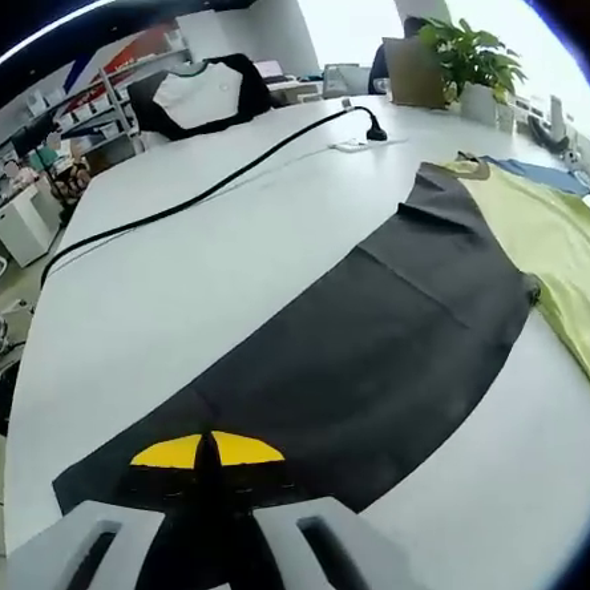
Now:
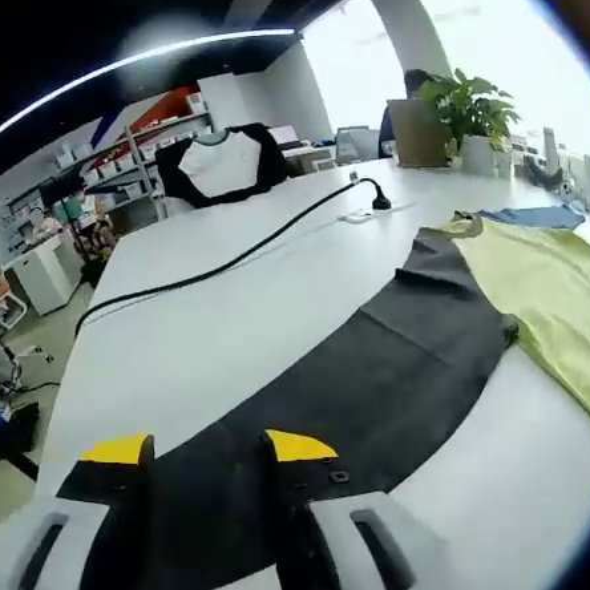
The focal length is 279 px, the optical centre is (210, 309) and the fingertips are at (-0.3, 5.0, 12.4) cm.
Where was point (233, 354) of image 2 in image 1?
[208, 297]
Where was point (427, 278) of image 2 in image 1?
[434, 217]
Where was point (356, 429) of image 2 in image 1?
[358, 401]
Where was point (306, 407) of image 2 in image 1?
[297, 366]
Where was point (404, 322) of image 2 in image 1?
[411, 267]
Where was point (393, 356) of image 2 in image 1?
[402, 308]
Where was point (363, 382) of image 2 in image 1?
[366, 337]
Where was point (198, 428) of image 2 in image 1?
[166, 394]
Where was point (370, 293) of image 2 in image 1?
[368, 228]
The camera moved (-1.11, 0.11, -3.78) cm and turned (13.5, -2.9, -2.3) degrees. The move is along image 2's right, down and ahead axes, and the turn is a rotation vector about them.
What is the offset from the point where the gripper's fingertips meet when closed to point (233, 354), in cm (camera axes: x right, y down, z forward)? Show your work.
In image 1: (208, 297)
Lens distortion: small
Without the rotation = (208, 297) rotated by (-13.5, 2.9, 2.3) degrees = (221, 364)
Disparity in x = 221 − 233 = -12 px
Pixels from centre = 221 − 210 = 11 px
Depth = (focal length × move right − pixels from centre × move ahead) ÷ disparity = (279 × (-1.11) − 11 × (-3.78)) ÷ (-12) = (-309.69 − (-41.58)) ÷ (-12) = -268.11 ÷ (-12) = 22.3 cm
Right of the camera = (x − centre x) × depth ÷ focal length = (233 − 210) × 22.3 ÷ 279 = 1.8 cm
Down from the camera = (y − centre y) × depth ÷ focal length = (354 − 309) × 22.3 ÷ 279 = 3.6 cm
Offset = (right, down, depth) − fingertips = (1.8, 3.6, 22.3) − (-0.3, 5.0, 12.4) = (2.1, -1.4, 9.9) cm
Between the fingers? no
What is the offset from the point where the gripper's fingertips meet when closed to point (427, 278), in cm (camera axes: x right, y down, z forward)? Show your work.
In image 1: (434, 217)
Lens distortion: too large to triangulate
Depth by eye ≈ 20.5 cm
Right of the camera ≈ 20.6 cm
Down from the camera ≈ -3.0 cm
Offset = (right, down, depth) − fingertips = (20.6, -3.0, 20.5) − (-0.3, 5.0, 12.4) = (20.9, -8.0, 8.1) cm
Between the fingers? no
